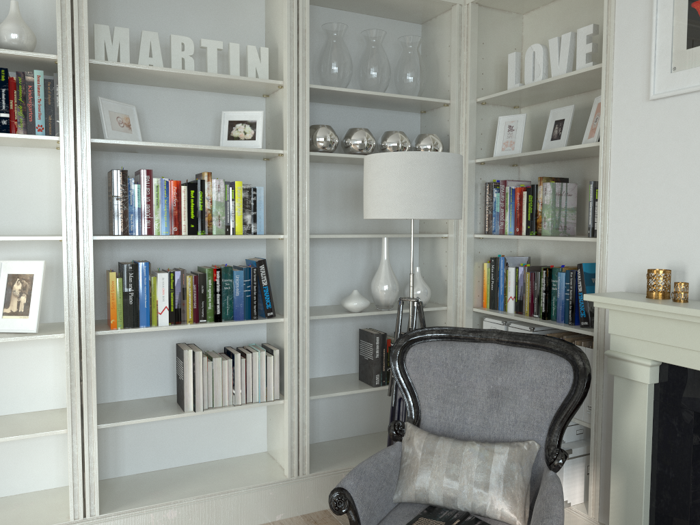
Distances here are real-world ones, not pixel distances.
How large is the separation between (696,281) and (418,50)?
2135mm

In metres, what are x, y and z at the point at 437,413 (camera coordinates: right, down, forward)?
(0.34, 0.60, 2.39)

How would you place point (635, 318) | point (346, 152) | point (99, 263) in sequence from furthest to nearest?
point (346, 152) → point (99, 263) → point (635, 318)

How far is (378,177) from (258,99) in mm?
1048

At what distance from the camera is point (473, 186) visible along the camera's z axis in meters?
3.31

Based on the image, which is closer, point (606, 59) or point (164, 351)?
point (606, 59)

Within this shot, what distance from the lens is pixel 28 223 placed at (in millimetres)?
2742

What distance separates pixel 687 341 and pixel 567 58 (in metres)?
1.45

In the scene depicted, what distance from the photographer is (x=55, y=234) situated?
2761 millimetres

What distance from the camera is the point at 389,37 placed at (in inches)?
138

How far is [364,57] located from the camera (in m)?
3.26

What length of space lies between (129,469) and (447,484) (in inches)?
66.8

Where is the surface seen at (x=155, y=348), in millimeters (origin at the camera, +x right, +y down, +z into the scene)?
(-971, 428, 3026)

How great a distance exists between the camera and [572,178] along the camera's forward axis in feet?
10.3

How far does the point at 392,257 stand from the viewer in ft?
11.8

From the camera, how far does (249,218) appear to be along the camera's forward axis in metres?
2.91

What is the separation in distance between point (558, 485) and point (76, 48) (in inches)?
96.0

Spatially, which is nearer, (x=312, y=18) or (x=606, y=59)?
(x=606, y=59)

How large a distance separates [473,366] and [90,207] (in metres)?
1.69

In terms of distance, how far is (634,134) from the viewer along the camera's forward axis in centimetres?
236

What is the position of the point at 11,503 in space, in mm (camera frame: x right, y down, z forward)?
(-1508, 1073, 2699)

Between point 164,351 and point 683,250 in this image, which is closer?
point 683,250

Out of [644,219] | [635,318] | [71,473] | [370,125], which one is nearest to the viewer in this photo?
[635,318]
